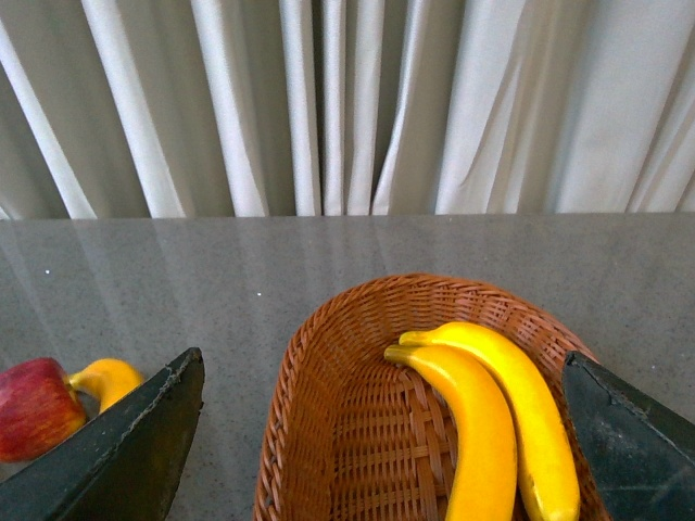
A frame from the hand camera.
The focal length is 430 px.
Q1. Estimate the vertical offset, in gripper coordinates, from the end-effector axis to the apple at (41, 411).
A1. down 17.8 cm

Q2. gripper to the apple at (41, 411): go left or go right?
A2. left

